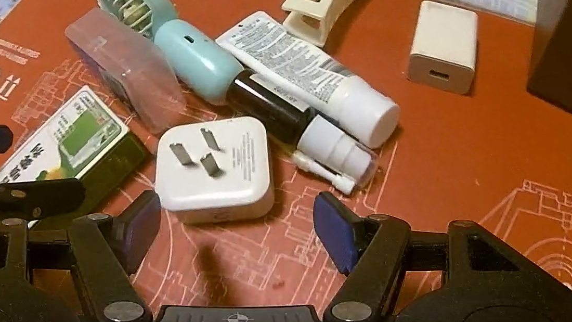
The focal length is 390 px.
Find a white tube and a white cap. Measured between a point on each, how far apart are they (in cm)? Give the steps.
White tube: at (297, 66), depth ≈ 23.6 cm
White cap: at (323, 141), depth ≈ 19.2 cm
Offset in the image plane ≈ 4.2 cm
Depth offset = 23.6 - 19.2 = 4.4 cm
Distance = √(offset in the image plane² + depth offset²) = √(4.2² + 4.4²) = 6.1 cm
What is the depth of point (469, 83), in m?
0.203
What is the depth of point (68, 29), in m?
0.243
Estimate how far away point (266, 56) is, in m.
0.251
